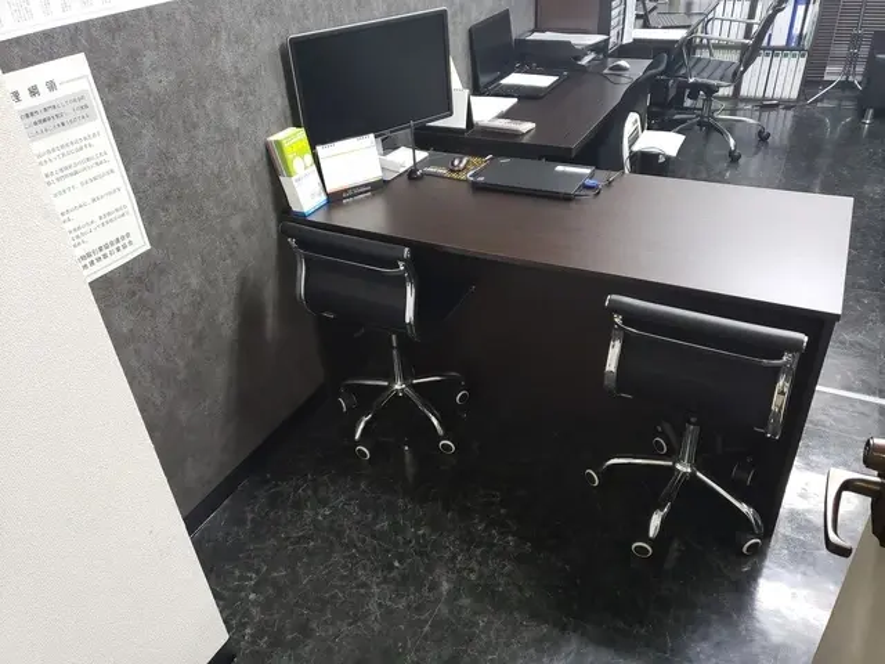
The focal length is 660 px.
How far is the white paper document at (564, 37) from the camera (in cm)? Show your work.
Edge pixels: (524, 37), (604, 41)
Physical size ≈ 43.5 cm
Size in pixels = sqrt((604 - 524)^2 + (41 - 37)^2) = 80 px
Distance from the camera = focal length * physical size / size in pixels = 660 * 43.5 / 80 = 358.9 cm
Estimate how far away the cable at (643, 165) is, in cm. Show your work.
Edge pixels: (604, 185), (674, 157)
Physical size ≈ 26.2 cm
Size in pixels = sqrt((674 - 604)^2 + (185 - 157)^2) = 75 px
Distance from the camera = focal length * physical size / size in pixels = 660 * 26.2 / 75 = 230.6 cm
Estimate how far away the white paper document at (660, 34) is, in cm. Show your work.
Edge pixels: (632, 34), (685, 34)
Physical size ≈ 31.7 cm
Size in pixels = 685 - 632 = 53 px
Distance from the camera = focal length * physical size / size in pixels = 660 * 31.7 / 53 = 394.8 cm
